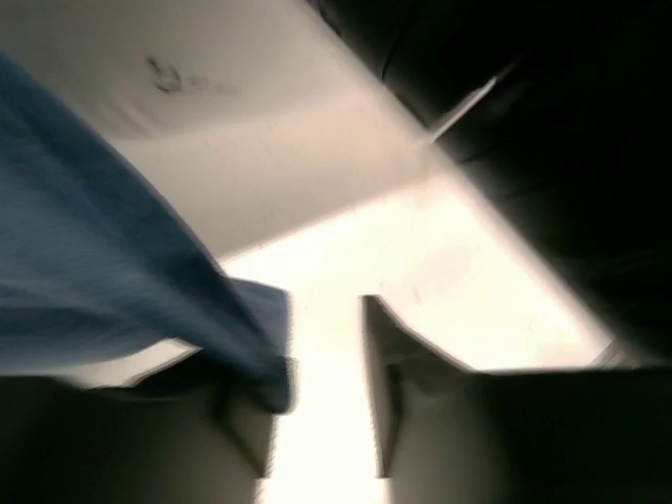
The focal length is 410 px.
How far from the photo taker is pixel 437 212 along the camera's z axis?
36.9cm

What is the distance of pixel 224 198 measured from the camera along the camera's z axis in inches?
11.18

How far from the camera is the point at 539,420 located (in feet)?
0.104

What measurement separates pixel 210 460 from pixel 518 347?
367mm

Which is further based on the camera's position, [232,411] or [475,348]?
[475,348]

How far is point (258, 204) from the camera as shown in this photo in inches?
11.60

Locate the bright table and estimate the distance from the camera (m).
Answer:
[462, 273], 0.368 m

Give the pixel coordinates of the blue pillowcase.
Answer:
[95, 252]

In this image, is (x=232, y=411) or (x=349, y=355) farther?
(x=349, y=355)

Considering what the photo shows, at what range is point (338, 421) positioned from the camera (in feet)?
0.948

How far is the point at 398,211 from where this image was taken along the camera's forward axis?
0.349m

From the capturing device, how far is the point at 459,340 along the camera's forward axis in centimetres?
35.1

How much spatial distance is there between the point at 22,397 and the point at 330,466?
0.280 m

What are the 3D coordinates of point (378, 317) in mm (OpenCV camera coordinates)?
(11, 17, 119)

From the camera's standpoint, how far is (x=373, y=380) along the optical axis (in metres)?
0.120

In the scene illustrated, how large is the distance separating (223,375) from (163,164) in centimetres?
23.0

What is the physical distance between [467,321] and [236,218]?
0.704 ft

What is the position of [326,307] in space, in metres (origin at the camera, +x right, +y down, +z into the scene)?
(-0.010, 0.036, 0.302)

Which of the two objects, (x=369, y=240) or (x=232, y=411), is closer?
(x=232, y=411)
